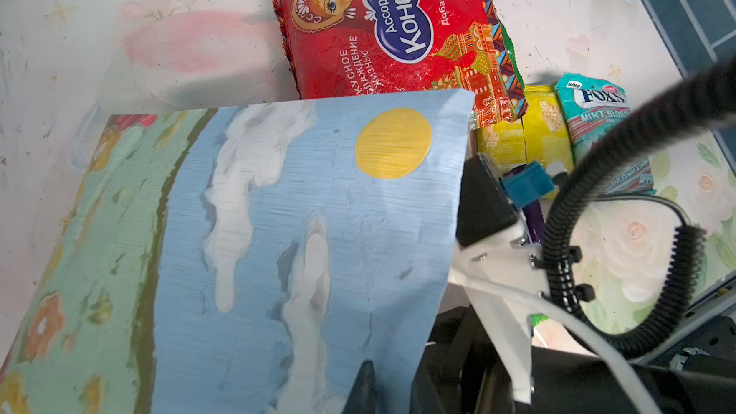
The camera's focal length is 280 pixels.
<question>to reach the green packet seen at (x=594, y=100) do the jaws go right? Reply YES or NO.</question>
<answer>YES</answer>
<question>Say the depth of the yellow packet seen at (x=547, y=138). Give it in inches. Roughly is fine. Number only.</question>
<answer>14</answer>
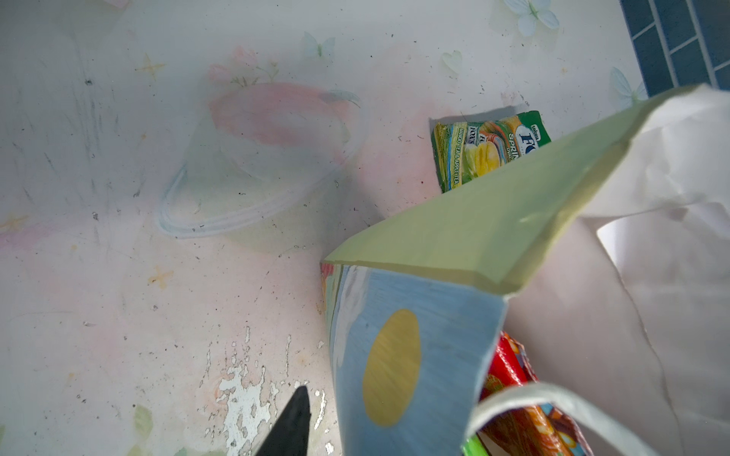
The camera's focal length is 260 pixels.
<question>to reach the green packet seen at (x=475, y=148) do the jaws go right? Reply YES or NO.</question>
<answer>YES</answer>
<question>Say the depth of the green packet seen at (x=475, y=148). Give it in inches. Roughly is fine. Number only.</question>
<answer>13</answer>
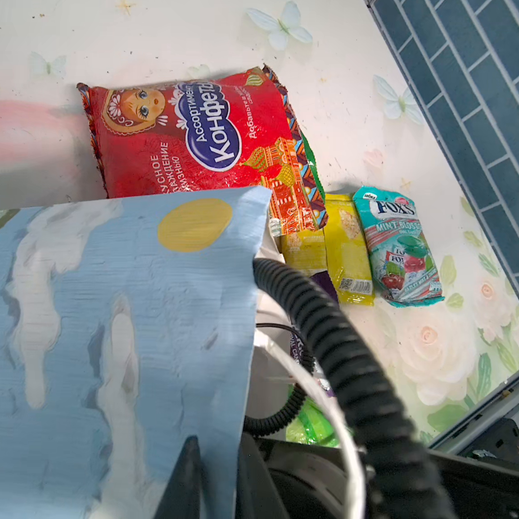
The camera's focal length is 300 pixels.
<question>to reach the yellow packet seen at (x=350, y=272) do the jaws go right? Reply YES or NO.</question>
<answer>YES</answer>
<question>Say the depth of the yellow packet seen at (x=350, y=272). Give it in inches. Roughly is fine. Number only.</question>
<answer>15</answer>
